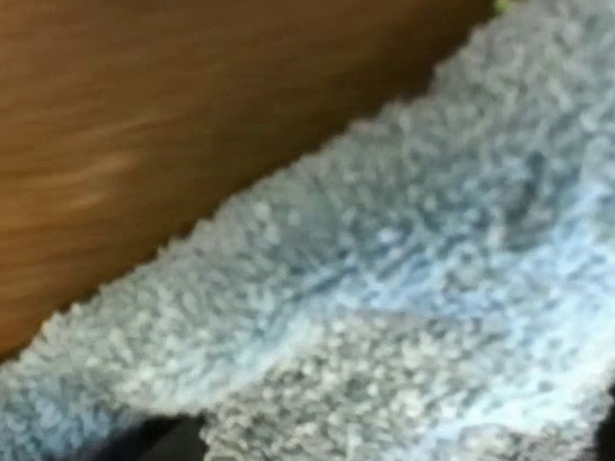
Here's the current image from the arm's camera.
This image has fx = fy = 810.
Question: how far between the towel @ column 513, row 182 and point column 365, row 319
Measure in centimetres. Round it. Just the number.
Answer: 3

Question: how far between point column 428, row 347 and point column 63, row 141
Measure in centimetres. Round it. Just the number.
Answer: 6

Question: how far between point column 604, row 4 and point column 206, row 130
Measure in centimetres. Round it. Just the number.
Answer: 5

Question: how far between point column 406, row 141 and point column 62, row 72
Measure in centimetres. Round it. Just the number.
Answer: 5

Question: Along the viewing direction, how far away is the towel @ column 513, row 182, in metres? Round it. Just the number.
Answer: 0.11

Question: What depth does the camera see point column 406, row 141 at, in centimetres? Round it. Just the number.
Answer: 11

